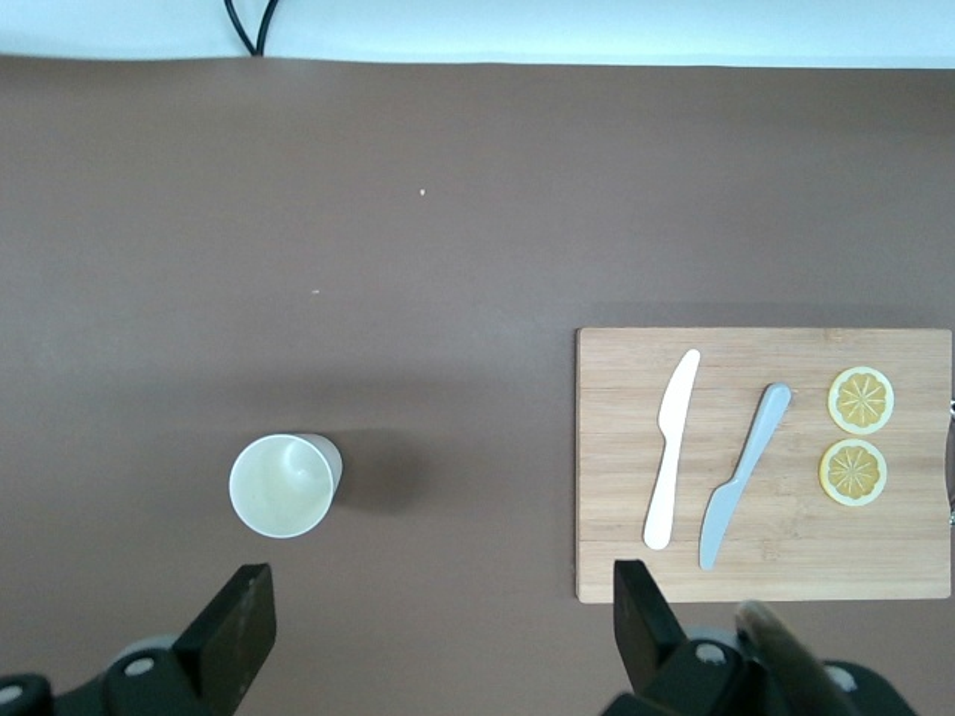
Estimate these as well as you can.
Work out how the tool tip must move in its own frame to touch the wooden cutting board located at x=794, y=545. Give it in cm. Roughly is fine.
29 centimetres right; 14 centimetres down; 32 centimetres forward.
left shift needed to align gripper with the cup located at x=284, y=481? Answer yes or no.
Yes.
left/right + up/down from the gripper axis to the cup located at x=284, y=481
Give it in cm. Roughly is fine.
16 centimetres left; 8 centimetres down.
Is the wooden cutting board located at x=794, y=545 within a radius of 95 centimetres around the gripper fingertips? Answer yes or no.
Yes.
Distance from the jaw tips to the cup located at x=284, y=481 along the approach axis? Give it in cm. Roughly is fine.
33 centimetres.
